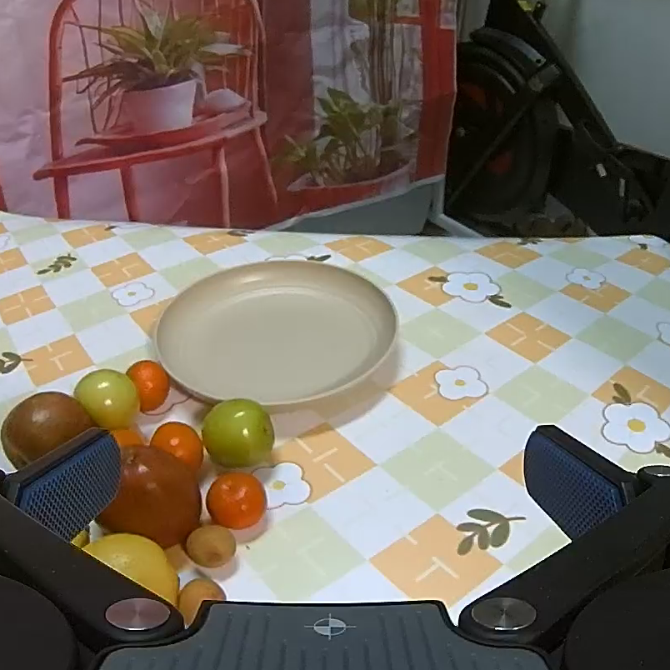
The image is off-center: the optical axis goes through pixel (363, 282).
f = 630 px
What translation vector, in centimeters, points from the camera to the green apple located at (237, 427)? Axes: x right, y down, z forward.
(-5.4, 8.8, 38.0)
Taking the camera as the origin, where is the yellow lemon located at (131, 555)? Express it as x, y, z in centimeters along x right, y down, z forward.
(-9.8, 13.7, 28.6)
